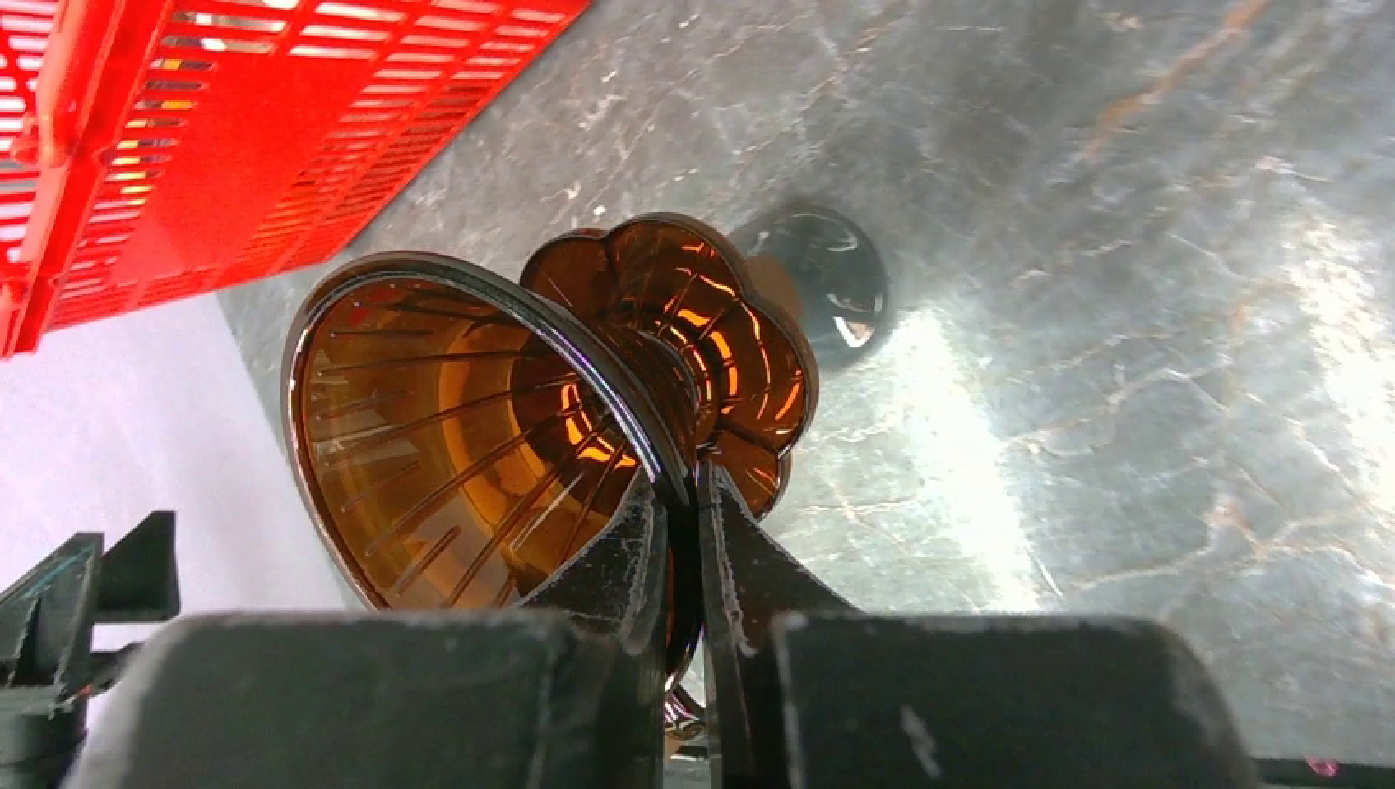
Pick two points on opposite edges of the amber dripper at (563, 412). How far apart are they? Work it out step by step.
Real size: about 12.8 cm
Edges: (291, 452), (817, 375)
Size in pixels = sqrt((817 - 291)^2 + (452 - 375)^2) = 532 px
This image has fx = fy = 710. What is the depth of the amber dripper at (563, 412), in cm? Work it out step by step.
Depth = focal length * real size / size in pixels = 710 * 12.8 / 532 = 17.1 cm
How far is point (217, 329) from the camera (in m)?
0.847
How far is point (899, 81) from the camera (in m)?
0.313
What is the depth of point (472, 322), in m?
0.172
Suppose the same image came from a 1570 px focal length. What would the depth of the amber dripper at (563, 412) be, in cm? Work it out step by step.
Depth = focal length * real size / size in pixels = 1570 * 12.8 / 532 = 37.8 cm
